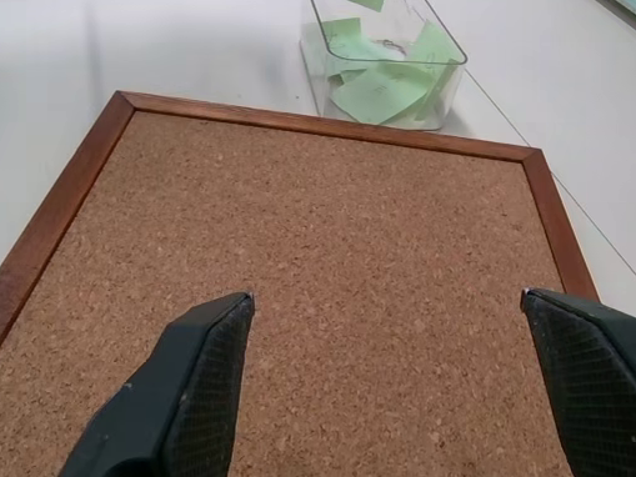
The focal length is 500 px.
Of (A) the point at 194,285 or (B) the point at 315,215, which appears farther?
(B) the point at 315,215

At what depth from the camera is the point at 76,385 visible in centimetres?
19.6

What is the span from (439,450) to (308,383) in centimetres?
6.0

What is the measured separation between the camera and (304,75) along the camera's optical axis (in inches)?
15.70

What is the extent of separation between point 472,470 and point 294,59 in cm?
34.2

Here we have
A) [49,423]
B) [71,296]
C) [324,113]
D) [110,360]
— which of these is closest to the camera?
[49,423]

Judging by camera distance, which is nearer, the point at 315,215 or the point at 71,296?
the point at 71,296

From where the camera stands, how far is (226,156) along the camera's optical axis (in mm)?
307

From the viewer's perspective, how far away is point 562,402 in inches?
3.34

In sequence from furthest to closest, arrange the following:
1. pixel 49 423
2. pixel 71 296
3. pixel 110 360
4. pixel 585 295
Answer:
pixel 585 295
pixel 71 296
pixel 110 360
pixel 49 423

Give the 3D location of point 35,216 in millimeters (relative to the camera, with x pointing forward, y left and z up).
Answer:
(258, 145, 11)

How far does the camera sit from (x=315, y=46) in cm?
39.6

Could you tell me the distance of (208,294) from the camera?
23.2 cm

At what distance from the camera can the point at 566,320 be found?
8.3 cm

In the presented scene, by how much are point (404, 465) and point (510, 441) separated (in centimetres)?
4.8

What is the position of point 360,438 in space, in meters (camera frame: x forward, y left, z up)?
(0.191, -0.017, -0.080)

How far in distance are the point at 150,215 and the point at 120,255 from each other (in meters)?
0.030

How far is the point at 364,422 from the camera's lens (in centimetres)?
19.6

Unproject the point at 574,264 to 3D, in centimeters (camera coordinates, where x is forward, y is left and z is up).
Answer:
(27.3, -14.6, -1.5)

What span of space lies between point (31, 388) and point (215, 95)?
0.239 m

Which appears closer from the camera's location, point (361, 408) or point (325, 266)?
point (361, 408)

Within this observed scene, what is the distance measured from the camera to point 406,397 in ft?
0.673

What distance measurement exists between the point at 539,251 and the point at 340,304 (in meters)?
0.126
